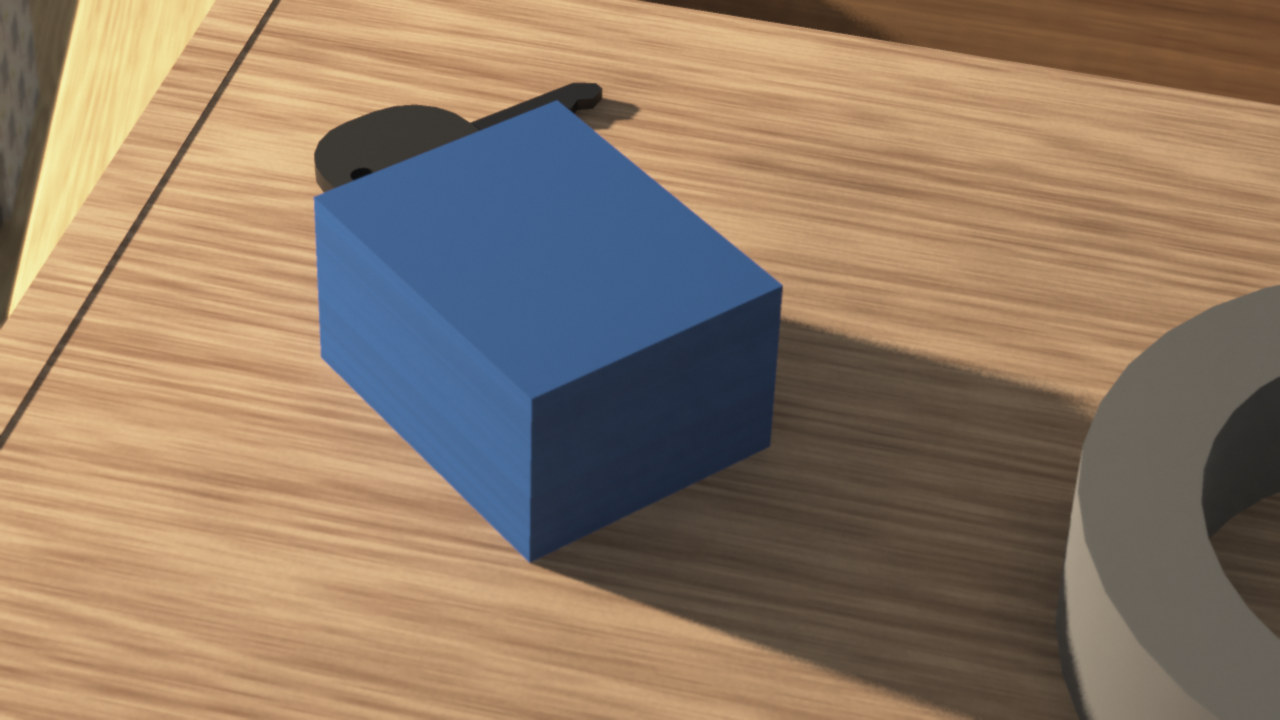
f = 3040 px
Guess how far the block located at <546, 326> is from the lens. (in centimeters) Estimated at 40.7 cm.
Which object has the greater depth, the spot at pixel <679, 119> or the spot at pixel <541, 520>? Probably the spot at pixel <679, 119>.
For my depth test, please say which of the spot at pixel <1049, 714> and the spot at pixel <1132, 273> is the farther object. the spot at pixel <1132, 273>
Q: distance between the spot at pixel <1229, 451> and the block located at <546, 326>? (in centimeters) Straight line: 9.4 cm.
